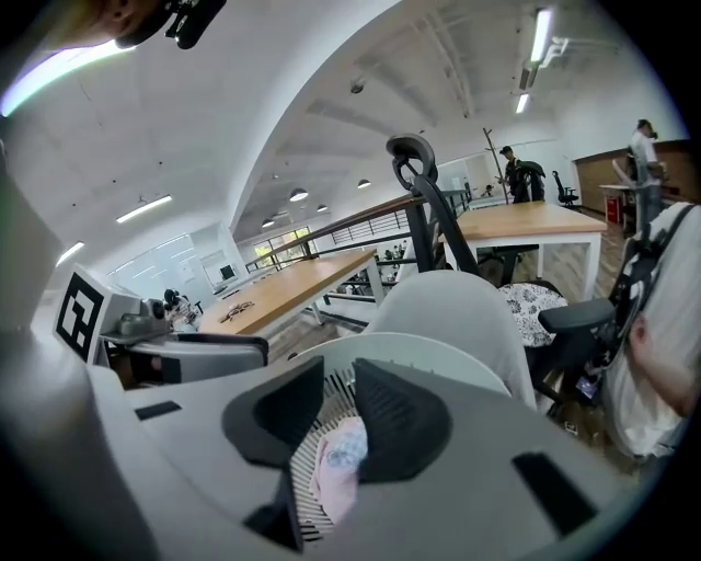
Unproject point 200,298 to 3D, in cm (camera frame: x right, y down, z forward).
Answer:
(-347.0, 46.8, 333.8)

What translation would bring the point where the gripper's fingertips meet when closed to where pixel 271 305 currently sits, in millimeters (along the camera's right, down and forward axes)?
(-279, 50, 526)

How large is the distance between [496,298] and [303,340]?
5.827 feet

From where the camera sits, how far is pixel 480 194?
4.299 m

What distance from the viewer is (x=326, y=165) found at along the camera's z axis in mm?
5014

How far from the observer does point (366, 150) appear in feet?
15.450

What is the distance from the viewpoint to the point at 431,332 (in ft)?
1.019

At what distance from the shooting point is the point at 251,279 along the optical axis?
2.169 meters

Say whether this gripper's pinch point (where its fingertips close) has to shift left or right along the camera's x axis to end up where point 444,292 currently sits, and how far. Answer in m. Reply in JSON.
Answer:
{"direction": "right", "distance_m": 0.204}

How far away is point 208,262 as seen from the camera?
478.7 cm

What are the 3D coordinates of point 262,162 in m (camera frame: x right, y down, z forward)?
(-0.970, -1.422, 1.654)

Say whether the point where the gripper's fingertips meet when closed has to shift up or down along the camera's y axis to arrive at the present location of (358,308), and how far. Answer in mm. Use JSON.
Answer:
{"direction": "down", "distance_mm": 242}

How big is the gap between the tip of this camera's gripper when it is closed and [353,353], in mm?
189

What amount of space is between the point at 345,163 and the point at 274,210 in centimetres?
322.3

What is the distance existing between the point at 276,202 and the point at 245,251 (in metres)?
2.274

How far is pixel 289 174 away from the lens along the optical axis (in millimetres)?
4658

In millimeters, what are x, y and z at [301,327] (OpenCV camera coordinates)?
(-512, 602, 2023)

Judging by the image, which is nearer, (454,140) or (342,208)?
(454,140)

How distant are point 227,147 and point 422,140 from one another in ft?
10.748

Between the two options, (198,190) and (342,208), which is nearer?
(198,190)

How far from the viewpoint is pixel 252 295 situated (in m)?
0.925

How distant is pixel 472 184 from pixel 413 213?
5977 millimetres

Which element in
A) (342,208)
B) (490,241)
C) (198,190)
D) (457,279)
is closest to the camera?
(457,279)

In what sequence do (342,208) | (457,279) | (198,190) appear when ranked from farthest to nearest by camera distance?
(342,208) > (198,190) > (457,279)

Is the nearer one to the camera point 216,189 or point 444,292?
point 444,292

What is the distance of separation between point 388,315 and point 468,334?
17.4cm

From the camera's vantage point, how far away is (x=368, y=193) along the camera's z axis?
6082mm
